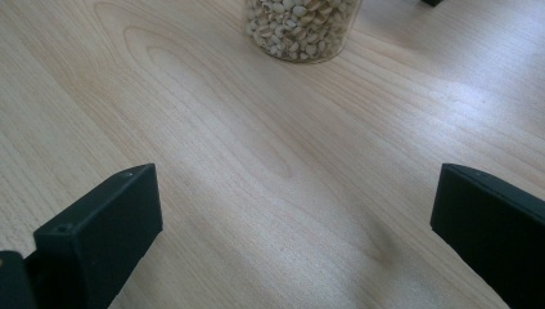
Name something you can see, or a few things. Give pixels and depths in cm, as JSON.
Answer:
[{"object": "bean jar", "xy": [298, 28], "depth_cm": 14.1}]

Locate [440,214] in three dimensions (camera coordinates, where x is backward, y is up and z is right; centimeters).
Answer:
(-8.6, -1.8, 5.2)

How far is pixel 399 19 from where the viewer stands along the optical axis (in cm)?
19.3

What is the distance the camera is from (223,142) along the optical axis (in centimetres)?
12.7

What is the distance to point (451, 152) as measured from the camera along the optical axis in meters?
0.136

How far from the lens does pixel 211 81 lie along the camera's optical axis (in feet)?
0.479

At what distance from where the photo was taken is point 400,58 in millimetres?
171

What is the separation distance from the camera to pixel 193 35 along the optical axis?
16.3 cm

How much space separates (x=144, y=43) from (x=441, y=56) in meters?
0.180

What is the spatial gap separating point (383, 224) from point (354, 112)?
59 millimetres

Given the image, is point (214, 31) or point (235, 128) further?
point (214, 31)

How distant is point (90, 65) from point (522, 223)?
18.2cm

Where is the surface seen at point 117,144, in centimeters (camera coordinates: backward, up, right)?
(-12.1, 0.4, -6.7)

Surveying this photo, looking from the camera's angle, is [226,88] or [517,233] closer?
[517,233]

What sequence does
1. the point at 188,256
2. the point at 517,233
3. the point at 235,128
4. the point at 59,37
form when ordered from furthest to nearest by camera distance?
the point at 59,37 → the point at 235,128 → the point at 188,256 → the point at 517,233

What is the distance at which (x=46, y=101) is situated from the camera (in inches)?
5.10

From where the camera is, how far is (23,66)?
0.457 feet

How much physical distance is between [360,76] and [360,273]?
0.106 m
